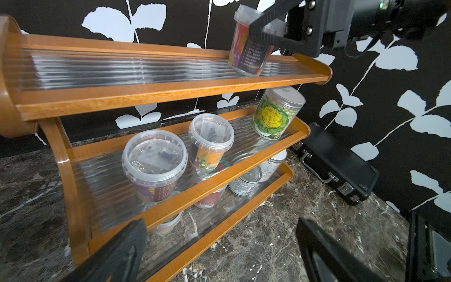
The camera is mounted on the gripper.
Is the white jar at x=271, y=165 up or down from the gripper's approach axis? Down
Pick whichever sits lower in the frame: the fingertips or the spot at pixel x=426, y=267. The spot at pixel x=426, y=267
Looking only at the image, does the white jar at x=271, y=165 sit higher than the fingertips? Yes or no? Yes
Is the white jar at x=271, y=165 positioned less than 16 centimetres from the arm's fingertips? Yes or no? No
